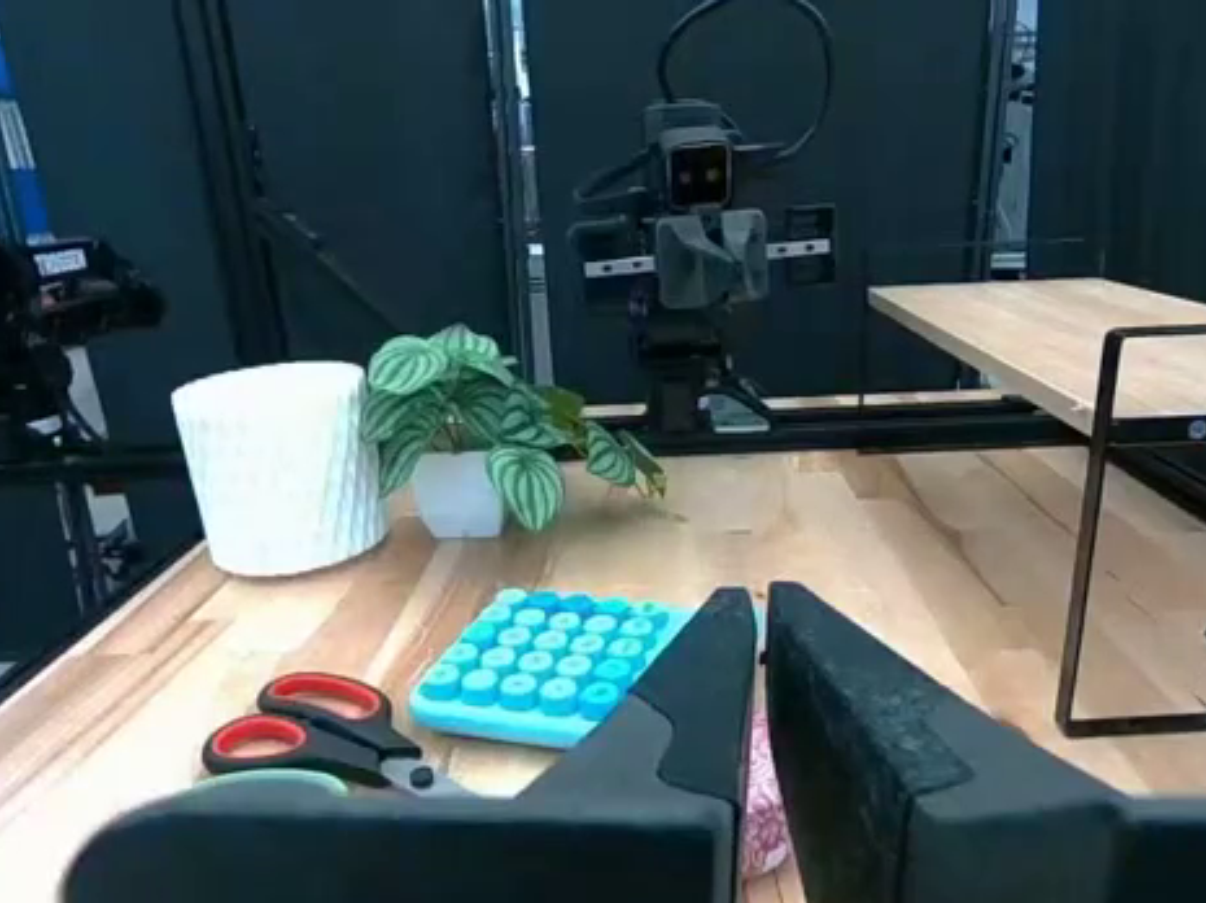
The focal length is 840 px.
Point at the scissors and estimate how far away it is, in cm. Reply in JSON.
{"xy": [309, 738], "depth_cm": 37.9}
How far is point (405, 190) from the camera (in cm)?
147.9
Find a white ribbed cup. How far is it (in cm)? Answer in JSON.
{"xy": [281, 463], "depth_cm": 52.5}
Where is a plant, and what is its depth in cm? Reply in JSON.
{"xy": [452, 403], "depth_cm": 55.0}
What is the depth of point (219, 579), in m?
0.56
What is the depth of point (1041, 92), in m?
1.42
